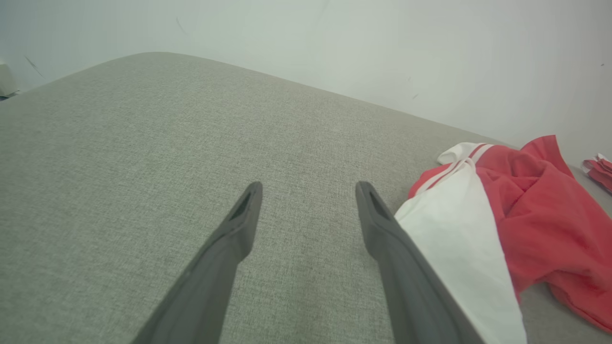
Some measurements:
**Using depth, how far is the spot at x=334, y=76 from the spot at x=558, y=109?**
From the spot at x=334, y=76 to the spot at x=558, y=109 it is 0.587 m.

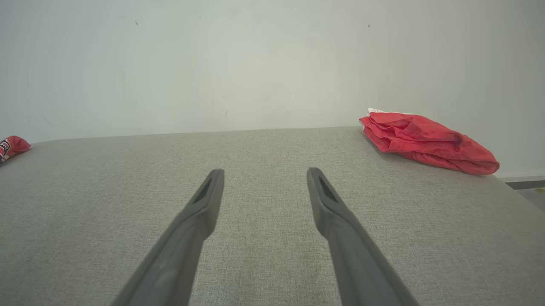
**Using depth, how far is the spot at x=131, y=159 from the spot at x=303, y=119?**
From the spot at x=131, y=159 to the spot at x=303, y=119 it is 0.447 m.

